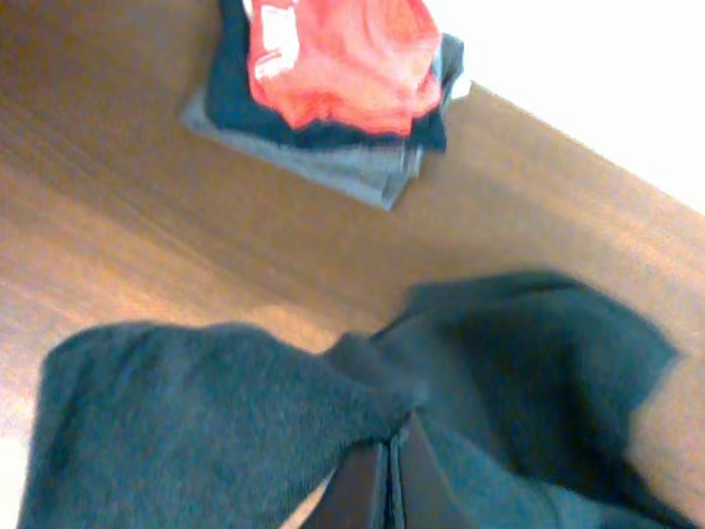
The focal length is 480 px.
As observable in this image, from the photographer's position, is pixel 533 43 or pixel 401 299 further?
pixel 533 43

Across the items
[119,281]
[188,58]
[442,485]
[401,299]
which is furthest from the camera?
[188,58]

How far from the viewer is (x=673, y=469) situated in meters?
0.50

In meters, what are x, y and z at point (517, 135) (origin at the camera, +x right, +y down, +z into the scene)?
(0.230, -0.179, 0.645)

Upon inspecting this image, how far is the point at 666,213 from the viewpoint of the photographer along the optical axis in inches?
25.45

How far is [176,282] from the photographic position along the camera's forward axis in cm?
48.2

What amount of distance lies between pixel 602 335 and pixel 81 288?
0.55 m

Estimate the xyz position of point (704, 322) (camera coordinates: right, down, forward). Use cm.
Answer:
(46.6, 7.7, 58.8)

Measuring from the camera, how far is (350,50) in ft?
1.70

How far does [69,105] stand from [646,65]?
0.66m

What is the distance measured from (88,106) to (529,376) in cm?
55.9

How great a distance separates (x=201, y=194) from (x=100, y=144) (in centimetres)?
11.6

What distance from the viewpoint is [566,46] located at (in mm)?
575

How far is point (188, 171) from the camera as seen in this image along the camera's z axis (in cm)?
53.0

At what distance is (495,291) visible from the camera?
0.54m

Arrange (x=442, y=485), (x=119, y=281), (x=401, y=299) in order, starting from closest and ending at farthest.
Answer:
(x=442, y=485), (x=119, y=281), (x=401, y=299)

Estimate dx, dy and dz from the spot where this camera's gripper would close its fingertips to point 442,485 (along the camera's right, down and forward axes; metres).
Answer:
(0.004, -0.004, -0.032)

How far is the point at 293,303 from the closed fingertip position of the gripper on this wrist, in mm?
406

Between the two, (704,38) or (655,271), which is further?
(655,271)

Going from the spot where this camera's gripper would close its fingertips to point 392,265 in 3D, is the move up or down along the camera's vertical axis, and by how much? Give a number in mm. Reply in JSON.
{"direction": "up", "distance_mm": 33}

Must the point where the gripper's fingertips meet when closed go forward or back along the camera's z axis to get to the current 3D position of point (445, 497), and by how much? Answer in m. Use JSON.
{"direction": "back", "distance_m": 0.035}

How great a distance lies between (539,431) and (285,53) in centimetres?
47.2

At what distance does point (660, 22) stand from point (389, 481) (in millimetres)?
627

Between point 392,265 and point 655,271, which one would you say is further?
point 655,271

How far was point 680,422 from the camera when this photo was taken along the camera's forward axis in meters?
0.53

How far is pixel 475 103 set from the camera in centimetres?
65.3

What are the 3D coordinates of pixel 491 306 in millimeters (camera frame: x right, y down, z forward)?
(158, 47, 529)
